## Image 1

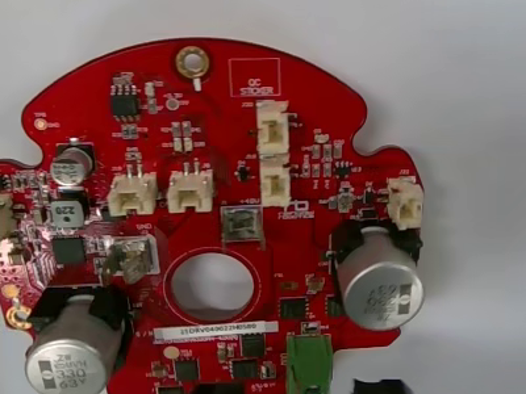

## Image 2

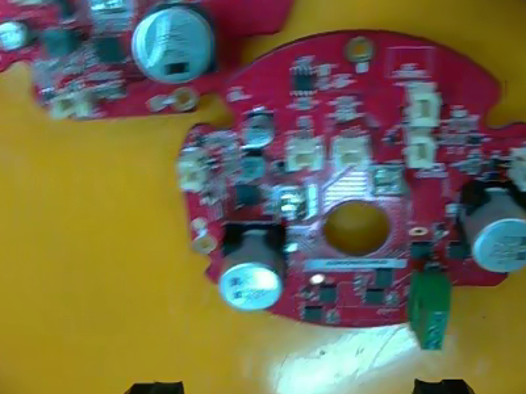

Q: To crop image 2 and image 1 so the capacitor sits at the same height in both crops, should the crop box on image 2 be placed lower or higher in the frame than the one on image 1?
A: Higher
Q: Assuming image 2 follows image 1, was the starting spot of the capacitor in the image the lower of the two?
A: Yes
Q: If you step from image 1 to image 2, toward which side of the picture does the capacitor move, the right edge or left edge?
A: Left edge
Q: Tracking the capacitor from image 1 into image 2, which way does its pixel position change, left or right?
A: Left
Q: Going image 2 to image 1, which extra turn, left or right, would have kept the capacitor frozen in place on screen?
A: Right
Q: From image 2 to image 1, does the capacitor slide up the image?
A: No
